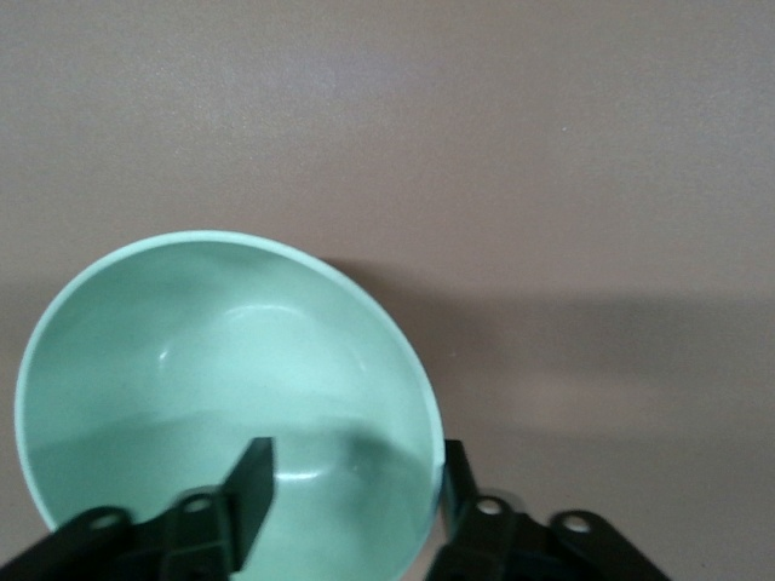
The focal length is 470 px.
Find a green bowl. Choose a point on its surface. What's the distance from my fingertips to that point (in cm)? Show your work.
Where the fingertips would meet: pixel (359, 462), depth ≈ 16.4 cm
Green bowl: pixel (195, 344), depth ≈ 18.4 cm
Ahead = object depth - fingertip depth = 18.4 - 16.4 = 2.0 cm
Right of the fingertips ≈ -6.6 cm
Down from the fingertips ≈ -3.9 cm
Total distance = sqrt(ahead^2 + right^2 + down^2) = sqrt(2.0^2 + (-6.6)^2 + (-3.9)^2) = 7.9 cm
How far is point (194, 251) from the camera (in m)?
0.144
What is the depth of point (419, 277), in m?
0.183
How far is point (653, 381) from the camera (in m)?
0.182
